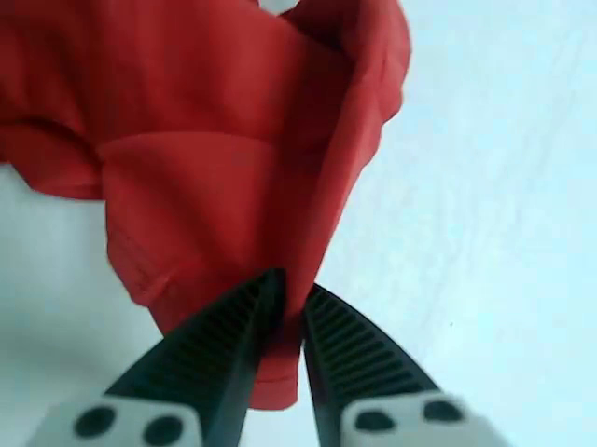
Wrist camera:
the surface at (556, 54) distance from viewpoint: 20.8 centimetres
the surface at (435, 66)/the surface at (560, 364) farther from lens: the surface at (560, 364)
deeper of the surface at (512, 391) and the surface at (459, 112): the surface at (512, 391)
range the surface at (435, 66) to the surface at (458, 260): 10.1 centimetres
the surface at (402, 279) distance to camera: 23.1 centimetres
